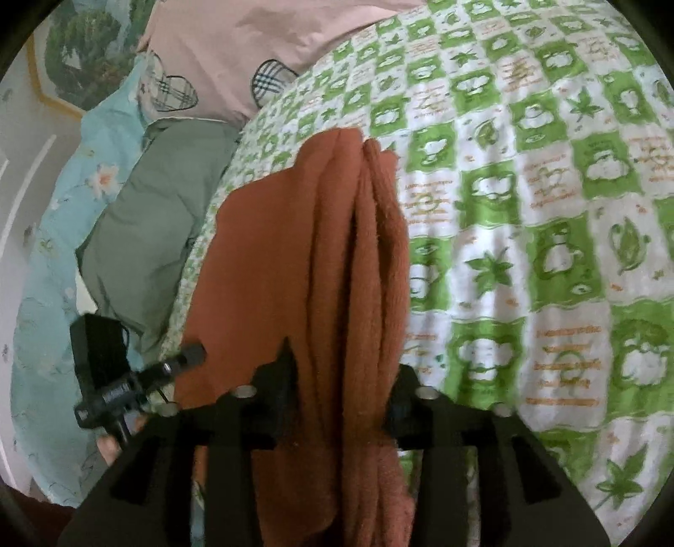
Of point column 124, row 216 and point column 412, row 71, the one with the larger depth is point column 124, row 216.
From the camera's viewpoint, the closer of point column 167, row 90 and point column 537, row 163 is point column 537, row 163.
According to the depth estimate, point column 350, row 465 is 7.5 centimetres from the camera.
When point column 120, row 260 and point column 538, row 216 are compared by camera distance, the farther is point column 120, row 260.
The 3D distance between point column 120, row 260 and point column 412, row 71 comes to 61.1 centimetres.
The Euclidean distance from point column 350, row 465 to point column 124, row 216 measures 62.7 centimetres.
